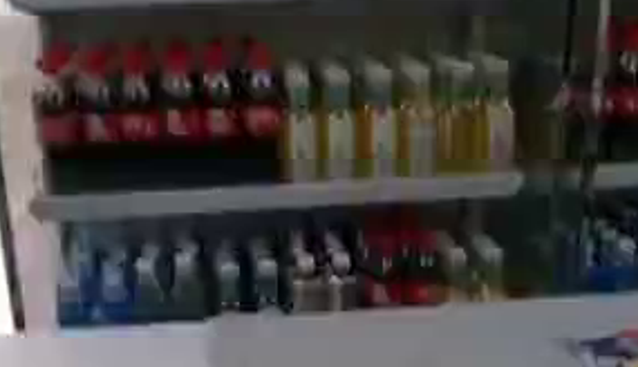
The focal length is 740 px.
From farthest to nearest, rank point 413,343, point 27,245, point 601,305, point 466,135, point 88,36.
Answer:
point 88,36
point 466,135
point 27,245
point 601,305
point 413,343

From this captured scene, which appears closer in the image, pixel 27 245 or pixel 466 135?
pixel 27 245

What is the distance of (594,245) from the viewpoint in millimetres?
1497

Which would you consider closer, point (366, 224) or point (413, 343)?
point (413, 343)

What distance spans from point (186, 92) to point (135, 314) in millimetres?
414

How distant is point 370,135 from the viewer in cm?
135.5

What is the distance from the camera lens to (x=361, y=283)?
4.565ft

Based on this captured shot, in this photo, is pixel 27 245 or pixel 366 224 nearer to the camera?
pixel 27 245

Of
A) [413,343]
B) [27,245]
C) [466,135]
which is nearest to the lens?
[413,343]

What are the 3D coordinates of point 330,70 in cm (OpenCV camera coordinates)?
(1.6, -20.1, 136.8)

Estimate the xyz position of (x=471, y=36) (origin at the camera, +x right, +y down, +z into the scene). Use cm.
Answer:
(32.9, -31.7, 169.6)

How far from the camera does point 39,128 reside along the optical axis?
126.8cm

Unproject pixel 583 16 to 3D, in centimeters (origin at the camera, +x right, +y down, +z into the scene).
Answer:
(40.9, -25.7, 122.2)

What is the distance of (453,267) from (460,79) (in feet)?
1.127

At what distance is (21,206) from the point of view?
4.254ft

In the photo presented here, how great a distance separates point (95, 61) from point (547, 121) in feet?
2.633

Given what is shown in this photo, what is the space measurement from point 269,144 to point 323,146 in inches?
3.80

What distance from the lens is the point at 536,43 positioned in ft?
4.389

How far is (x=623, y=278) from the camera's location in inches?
57.14

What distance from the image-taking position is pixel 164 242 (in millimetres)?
1439

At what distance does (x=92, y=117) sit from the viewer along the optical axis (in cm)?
127.0

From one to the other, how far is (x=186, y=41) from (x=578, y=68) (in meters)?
0.774

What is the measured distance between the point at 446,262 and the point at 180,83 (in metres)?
0.588
